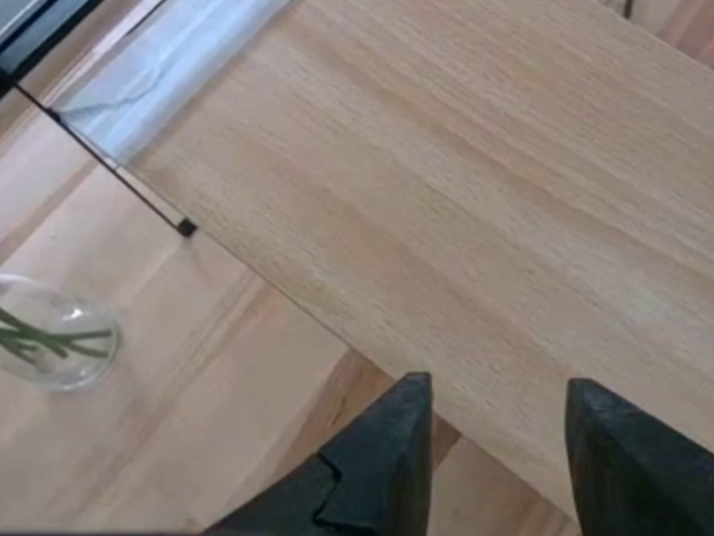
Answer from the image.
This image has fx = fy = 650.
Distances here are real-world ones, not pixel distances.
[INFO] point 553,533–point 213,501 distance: 201 millimeters
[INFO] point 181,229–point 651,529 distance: 416 millimeters
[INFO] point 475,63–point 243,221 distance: 126 millimeters
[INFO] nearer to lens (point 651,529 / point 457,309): point 651,529
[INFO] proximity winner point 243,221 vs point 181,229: point 243,221
